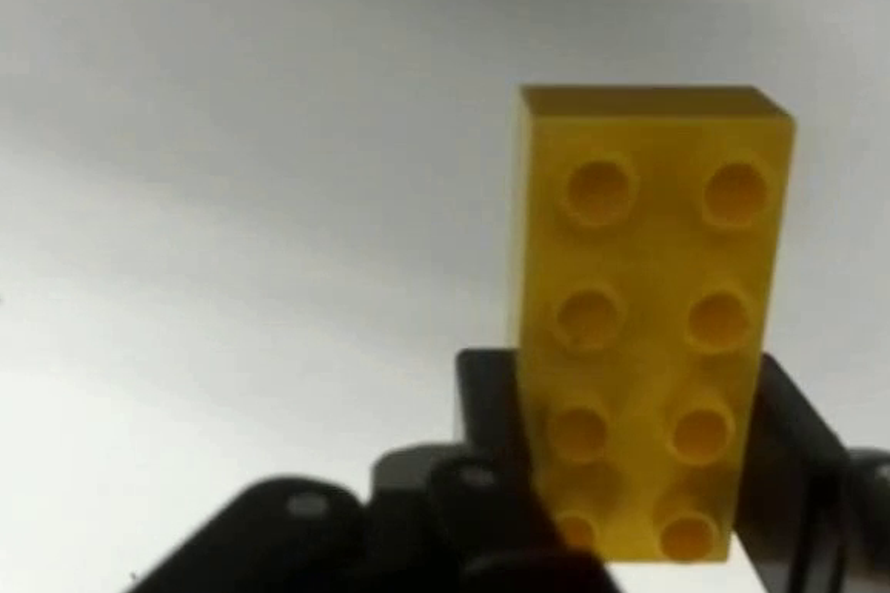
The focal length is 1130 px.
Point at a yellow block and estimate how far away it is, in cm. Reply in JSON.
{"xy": [656, 162], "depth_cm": 13.4}
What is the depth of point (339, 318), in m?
0.290
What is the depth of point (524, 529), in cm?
11.5
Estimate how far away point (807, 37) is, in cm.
26.7
